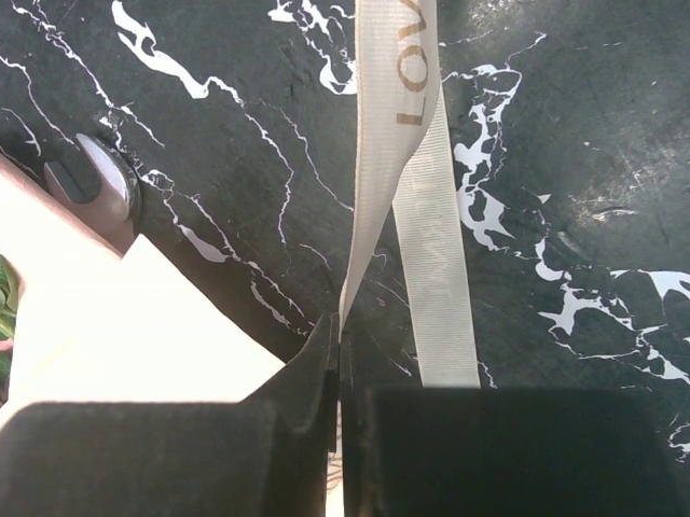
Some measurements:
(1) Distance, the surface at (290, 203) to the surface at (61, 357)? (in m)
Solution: 0.157m
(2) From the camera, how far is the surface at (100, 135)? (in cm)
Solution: 21.5cm.
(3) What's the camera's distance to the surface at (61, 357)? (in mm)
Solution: I'd estimate 248mm.
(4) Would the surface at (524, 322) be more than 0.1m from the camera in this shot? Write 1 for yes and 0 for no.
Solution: 1
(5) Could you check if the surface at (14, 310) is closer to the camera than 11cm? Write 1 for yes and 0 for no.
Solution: 0
